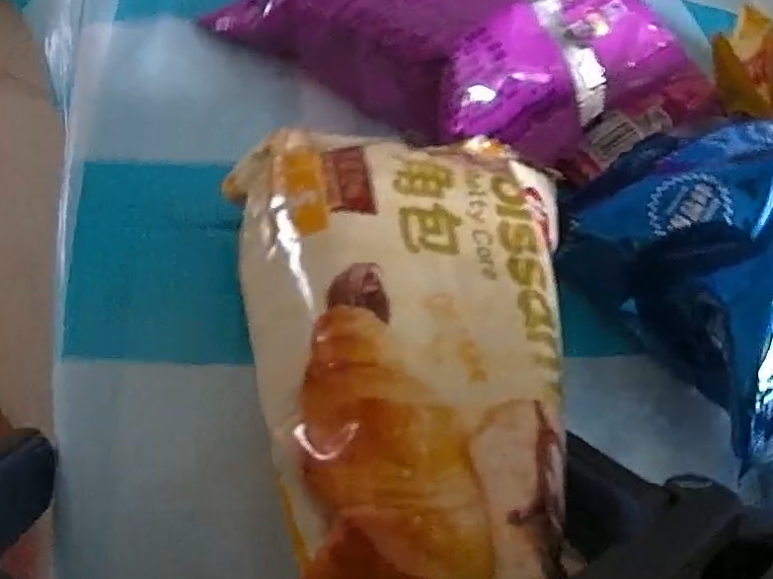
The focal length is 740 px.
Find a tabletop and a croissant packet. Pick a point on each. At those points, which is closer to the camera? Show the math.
Tabletop: at (154, 311), depth ≈ 16.2 cm
Croissant packet: at (400, 348), depth ≈ 11.0 cm
Compare the depths: 11.0 < 16.2
Closer to the camera: croissant packet
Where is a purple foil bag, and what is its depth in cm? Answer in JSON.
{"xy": [458, 43], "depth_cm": 16.2}
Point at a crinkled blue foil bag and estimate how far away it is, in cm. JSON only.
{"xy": [766, 279], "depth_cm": 13.1}
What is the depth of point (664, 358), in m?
0.161
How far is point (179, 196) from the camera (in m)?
0.179
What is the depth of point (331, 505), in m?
0.099
